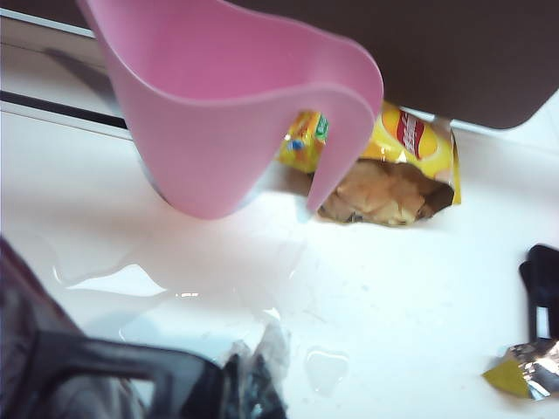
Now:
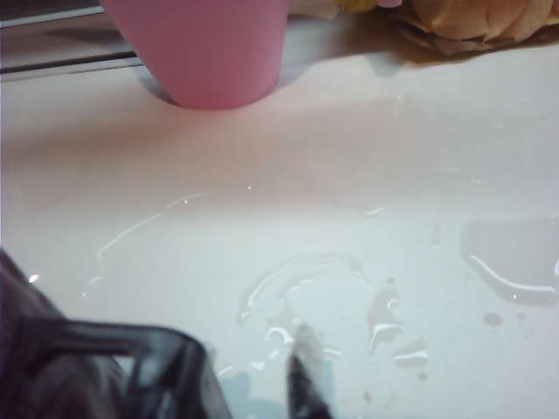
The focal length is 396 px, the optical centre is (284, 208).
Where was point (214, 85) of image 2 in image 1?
[199, 212]
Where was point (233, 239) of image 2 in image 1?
[198, 332]
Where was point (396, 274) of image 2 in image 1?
[274, 371]
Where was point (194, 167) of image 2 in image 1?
[177, 268]
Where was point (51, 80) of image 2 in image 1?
[59, 131]
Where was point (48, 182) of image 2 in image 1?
[76, 255]
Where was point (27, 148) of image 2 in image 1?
[53, 213]
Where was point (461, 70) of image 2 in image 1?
[342, 231]
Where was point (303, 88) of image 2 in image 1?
[252, 214]
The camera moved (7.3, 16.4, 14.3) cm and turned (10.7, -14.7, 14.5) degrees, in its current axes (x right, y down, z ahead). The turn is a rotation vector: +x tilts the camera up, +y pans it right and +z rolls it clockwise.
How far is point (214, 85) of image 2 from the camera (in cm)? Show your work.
Match in image 1: (199, 212)
Lens distortion: small
With the camera's turn undone = (199, 212) rotated by (-10.7, 14.7, -14.5) degrees = (313, 294)
Disparity in y = 294 - 85 = 209 px
Pixels from centre = 294 - 208 = 86 px
Depth = (focal length * move down - pixels from centre * move ahead) / disparity = (396 * 16.4 - 86 * 14.3) / 209 = (6494.4 - 1229.8) / 209 = 5264.6 / 209 = 25.2 cm
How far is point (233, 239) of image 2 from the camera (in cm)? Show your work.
Match in image 1: (198, 332)
Lens distortion: small
With the camera's turn undone = (198, 332) rotated by (-10.7, 14.7, -14.5) degrees = (343, 423)
Disparity in y = 423 - 239 = 184 px
Pixels from centre = 423 - 208 = 215 px
Depth = (focal length * move down - pixels from centre * move ahead) / disparity = (396 * 16.4 - 215 * 14.3) / 184 = (6494.4 - 3074.5) / 184 = 3419.9 / 184 = 18.6 cm
